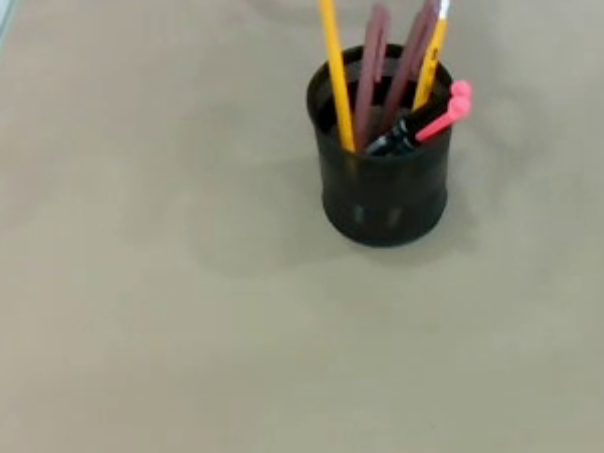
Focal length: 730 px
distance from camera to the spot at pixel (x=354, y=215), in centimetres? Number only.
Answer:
43.9
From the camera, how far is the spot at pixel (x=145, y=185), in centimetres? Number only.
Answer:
50.6
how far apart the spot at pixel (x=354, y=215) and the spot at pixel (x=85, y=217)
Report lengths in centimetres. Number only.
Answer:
19.3
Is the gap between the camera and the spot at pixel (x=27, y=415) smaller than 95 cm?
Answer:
yes
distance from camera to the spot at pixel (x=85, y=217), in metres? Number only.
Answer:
0.500
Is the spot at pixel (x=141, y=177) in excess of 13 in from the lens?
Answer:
yes
